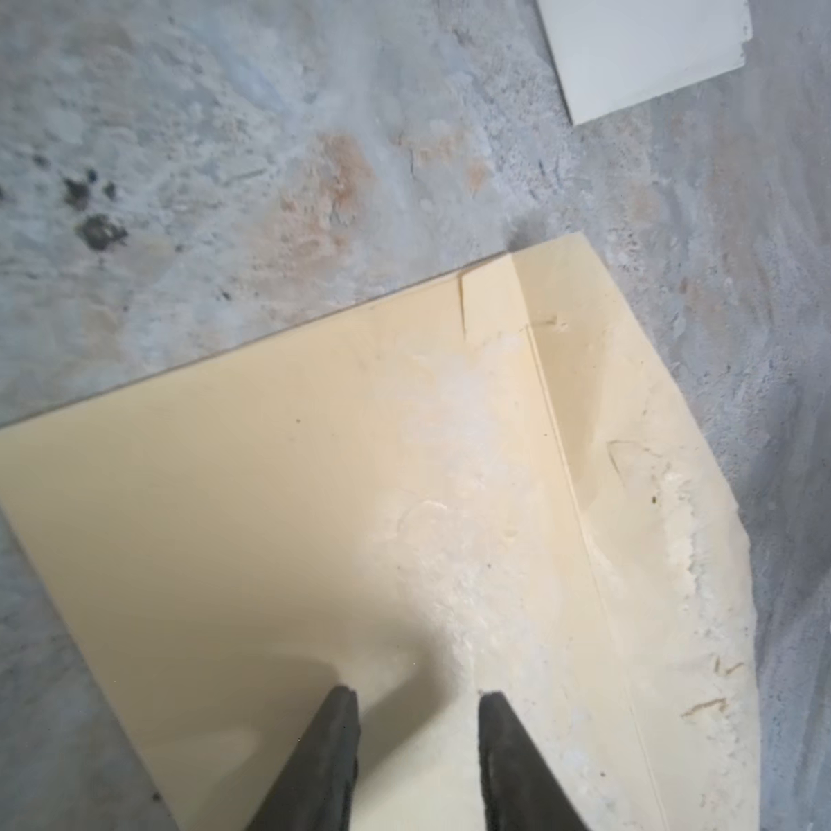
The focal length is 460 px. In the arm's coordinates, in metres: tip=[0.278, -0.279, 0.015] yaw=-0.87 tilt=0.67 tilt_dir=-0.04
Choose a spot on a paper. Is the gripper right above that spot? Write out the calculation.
Paper: pixel (415, 503)
Where the gripper would land: (391, 688)
Gap right in the picture ≈ 0.006 m
Gap up in the picture ≈ 0.038 m
Picture right, in the arm's axes = (cos(yaw), sin(yaw)) = (cos(-0.87), sin(-0.87)) = (0.645, -0.764)
Picture up, in the arm's axes = (-sin(yaw), cos(yaw)) = (0.764, 0.645)
Move = gap right × picture right + gap up × picture up = 0.006 × (0.645, -0.764) + 0.038 × (0.764, 0.645) = (0.033, 0.020) m
New position = tip + move = (0.278, -0.279) + (0.033, 0.020) = (0.311, -0.259) m
Distance to move = √(0.033² + 0.020²) = 0.039 m
Lined up (within 0.02 m)? 0.039 ≥ 0.02, so no
